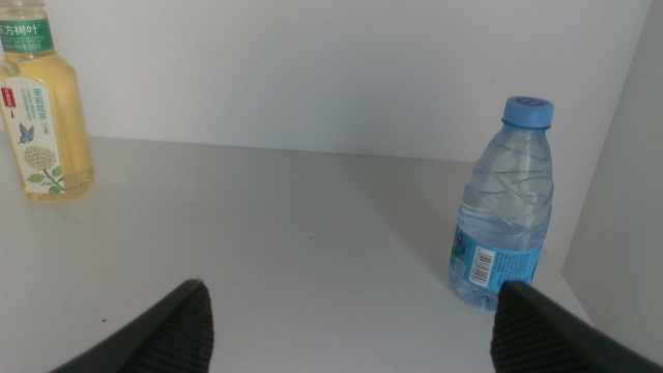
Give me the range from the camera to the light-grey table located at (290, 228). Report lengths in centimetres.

I'd say 46.9 centimetres.

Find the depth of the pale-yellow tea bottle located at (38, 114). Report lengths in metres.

Maybe 0.438 metres.

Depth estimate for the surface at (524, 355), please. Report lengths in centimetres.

It's 10.2 centimetres away.

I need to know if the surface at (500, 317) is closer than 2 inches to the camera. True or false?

false

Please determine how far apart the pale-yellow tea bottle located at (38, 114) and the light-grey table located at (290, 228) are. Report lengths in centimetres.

Looks like 25.8 centimetres.

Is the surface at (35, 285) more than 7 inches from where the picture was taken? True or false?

true

